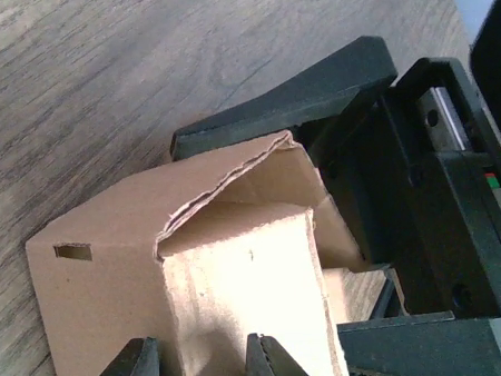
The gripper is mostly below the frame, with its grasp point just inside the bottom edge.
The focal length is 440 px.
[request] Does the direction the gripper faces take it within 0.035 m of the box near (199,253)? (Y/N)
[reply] Y
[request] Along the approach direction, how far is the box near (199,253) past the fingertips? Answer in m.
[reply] about 0.007 m
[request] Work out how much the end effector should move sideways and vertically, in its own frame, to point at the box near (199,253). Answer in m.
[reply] 0.001 m to the left and 0.024 m up
